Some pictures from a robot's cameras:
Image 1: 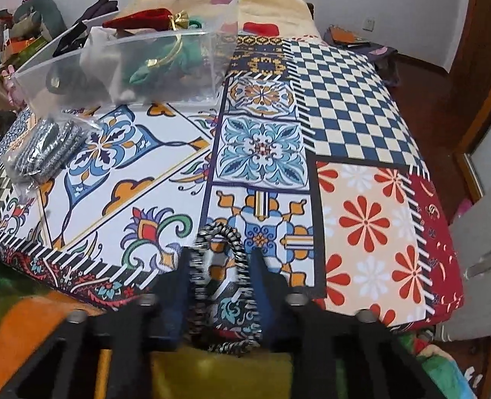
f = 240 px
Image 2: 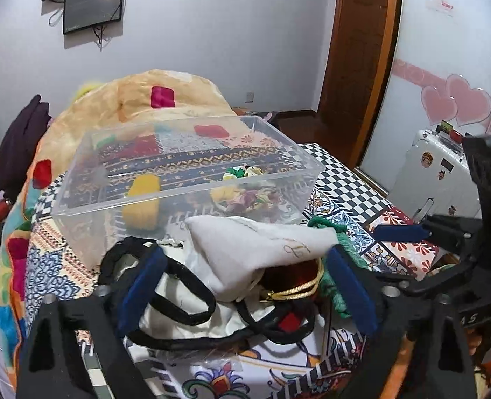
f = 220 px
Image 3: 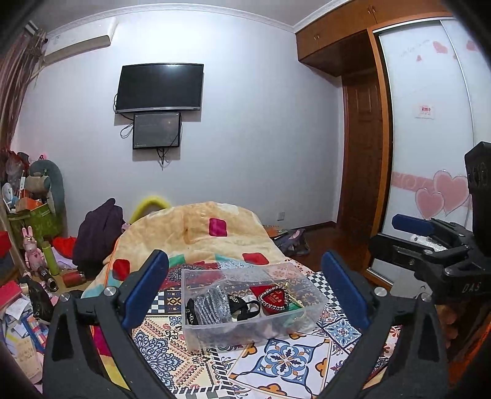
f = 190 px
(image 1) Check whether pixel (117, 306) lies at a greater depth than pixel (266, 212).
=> no
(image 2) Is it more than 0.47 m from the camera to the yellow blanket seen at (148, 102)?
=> yes
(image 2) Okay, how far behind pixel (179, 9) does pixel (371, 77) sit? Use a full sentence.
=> The depth offset of pixel (371, 77) relative to pixel (179, 9) is 0.463 m.
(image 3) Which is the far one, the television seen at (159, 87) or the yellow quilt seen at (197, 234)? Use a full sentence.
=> Comparing the yellow quilt seen at (197, 234) and the television seen at (159, 87), the more distant object is the television.
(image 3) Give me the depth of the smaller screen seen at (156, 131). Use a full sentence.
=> The smaller screen seen at (156, 131) appears at a camera distance of 1.294 m.
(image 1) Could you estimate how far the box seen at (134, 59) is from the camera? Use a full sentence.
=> Looking through the camera, the box seen at (134, 59) is about 0.151 m away.
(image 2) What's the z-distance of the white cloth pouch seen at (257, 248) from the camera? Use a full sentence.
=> Seen from the camera, the white cloth pouch seen at (257, 248) lies at a depth of 0.109 m.
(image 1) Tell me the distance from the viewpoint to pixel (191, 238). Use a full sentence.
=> From where the picture was taken, pixel (191, 238) is about 0.132 m away.
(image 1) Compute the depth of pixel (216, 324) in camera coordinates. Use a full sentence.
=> Along the camera's viewing axis, pixel (216, 324) is 0.106 m out.
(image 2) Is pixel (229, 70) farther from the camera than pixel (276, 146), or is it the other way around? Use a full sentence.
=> Between pixel (229, 70) and pixel (276, 146), the more distant from the lens is pixel (229, 70).
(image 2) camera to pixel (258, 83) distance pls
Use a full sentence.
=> Along the camera's viewing axis, pixel (258, 83) is 1.685 m out.
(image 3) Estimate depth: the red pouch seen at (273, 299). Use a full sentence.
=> Seen from the camera, the red pouch seen at (273, 299) lies at a depth of 0.302 m.
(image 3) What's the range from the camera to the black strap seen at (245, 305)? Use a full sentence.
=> From where the picture was taken, the black strap seen at (245, 305) is about 0.274 m away.
